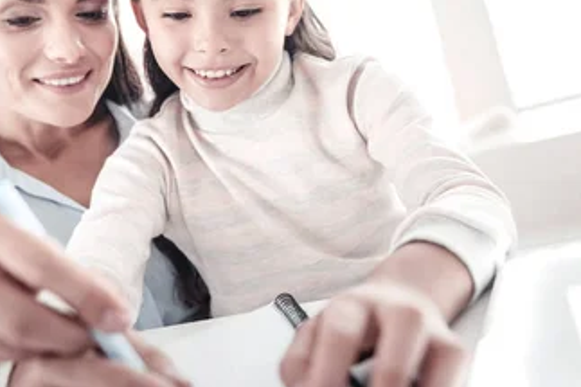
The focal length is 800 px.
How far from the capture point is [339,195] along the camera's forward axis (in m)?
0.49

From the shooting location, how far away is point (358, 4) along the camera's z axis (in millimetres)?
545

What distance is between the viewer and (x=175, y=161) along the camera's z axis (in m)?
0.49

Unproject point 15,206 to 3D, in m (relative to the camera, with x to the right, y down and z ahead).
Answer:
(-0.14, 0.01, 0.39)

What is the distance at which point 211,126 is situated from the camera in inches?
19.4

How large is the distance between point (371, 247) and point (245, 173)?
0.09 meters

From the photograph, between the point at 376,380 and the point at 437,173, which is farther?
the point at 437,173

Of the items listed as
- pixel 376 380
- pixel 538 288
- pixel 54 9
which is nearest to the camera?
pixel 376 380

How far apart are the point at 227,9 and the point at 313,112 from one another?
100 millimetres

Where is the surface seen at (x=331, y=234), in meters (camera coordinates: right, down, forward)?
(0.02, 0.02, 0.48)

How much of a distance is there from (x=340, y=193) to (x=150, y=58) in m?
0.16

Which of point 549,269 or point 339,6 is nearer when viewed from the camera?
point 549,269

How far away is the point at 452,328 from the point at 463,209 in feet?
0.19

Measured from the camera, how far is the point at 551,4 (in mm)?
486

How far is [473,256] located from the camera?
0.32 meters

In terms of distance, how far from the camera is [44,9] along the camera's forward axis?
19.3 inches

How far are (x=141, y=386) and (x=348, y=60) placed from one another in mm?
332

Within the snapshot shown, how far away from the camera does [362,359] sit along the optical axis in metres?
0.25

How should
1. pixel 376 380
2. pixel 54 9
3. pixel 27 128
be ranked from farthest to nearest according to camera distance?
pixel 27 128, pixel 54 9, pixel 376 380

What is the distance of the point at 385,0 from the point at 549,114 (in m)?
0.13

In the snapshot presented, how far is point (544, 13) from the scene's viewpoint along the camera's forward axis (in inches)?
19.0

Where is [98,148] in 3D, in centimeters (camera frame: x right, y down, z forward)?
(-15, -3, 61)

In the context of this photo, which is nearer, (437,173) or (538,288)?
(538,288)
